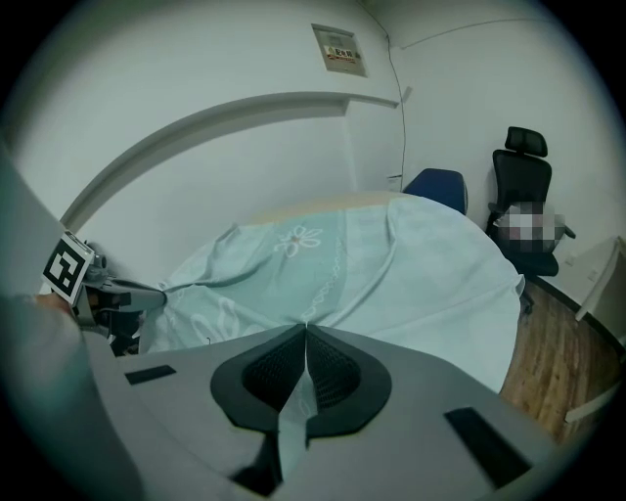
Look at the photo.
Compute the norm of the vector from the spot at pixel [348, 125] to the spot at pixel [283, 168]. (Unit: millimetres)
Approximately 691 millimetres.
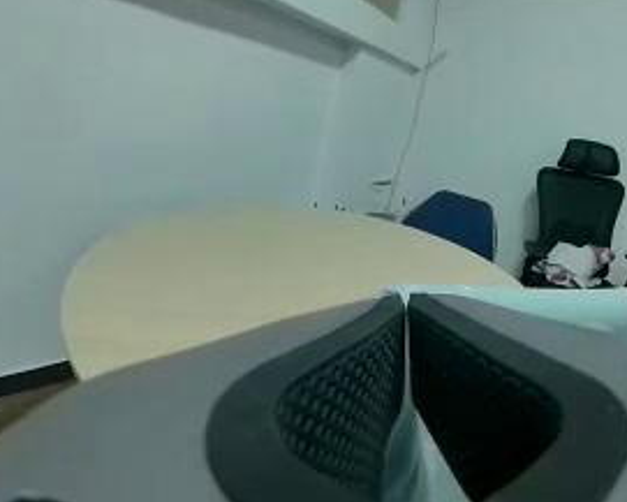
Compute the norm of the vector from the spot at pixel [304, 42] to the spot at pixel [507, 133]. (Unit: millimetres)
Approximately 1266 millimetres.
